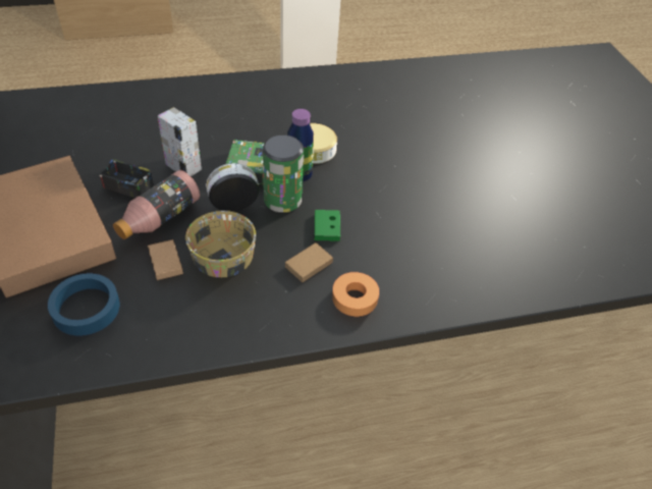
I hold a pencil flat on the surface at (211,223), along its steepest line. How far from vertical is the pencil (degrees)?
roughly 7 deg
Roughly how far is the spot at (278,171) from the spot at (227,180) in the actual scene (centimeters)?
roughly 8.5 centimeters
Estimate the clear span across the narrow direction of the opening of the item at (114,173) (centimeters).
roughly 3.8 centimeters
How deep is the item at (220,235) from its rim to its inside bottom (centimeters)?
roughly 4.2 centimeters
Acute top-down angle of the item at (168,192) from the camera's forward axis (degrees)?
roughly 35 deg
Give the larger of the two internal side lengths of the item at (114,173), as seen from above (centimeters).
roughly 7.3 centimeters
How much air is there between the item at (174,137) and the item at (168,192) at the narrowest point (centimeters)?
roughly 3.3 centimeters
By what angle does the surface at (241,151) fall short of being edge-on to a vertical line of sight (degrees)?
roughly 90 deg
